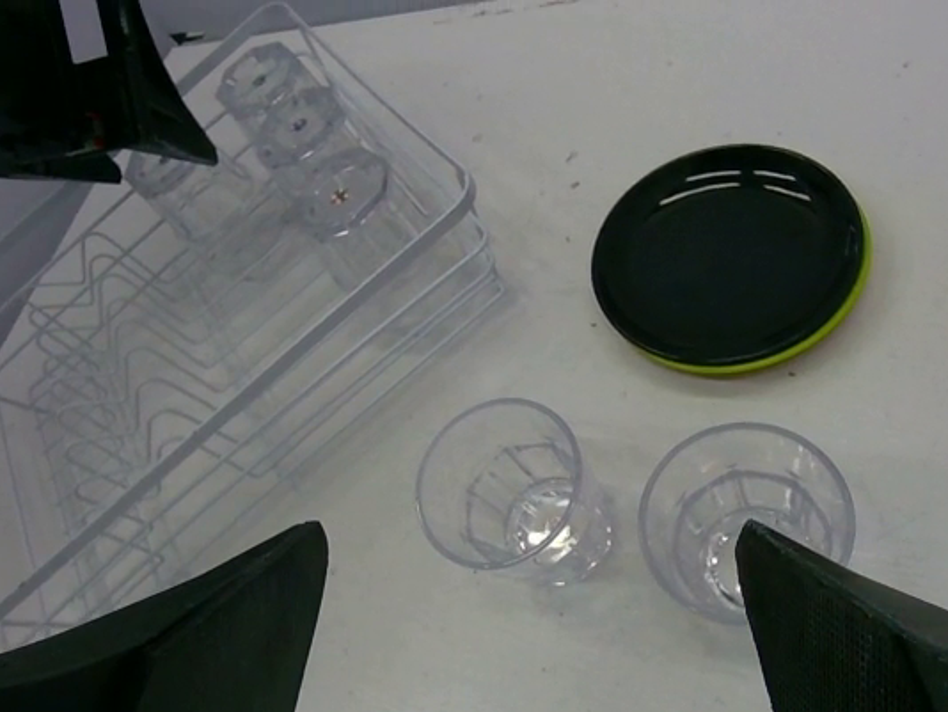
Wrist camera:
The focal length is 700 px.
To reach the black plate at (x=728, y=258), the dish rack at (x=165, y=386) would have to move horizontally in the image, toward the right.
Sliding the dish rack at (x=165, y=386) over to the black plate at (x=728, y=258) would move it in the image in this vertical direction: up.
